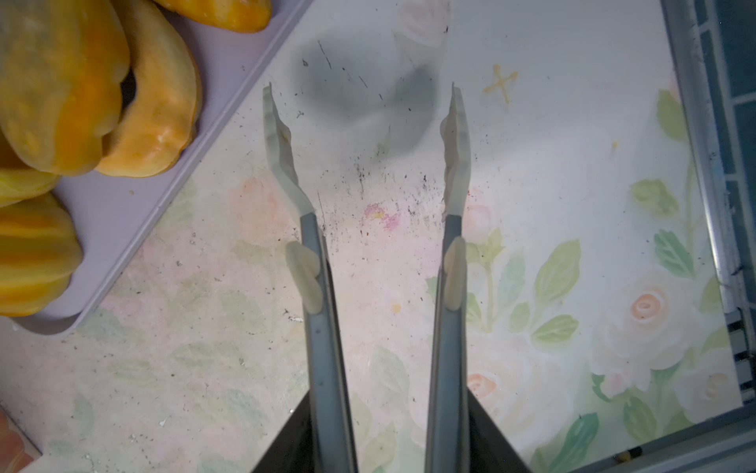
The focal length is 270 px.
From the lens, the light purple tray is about 20.0 centimeters away.
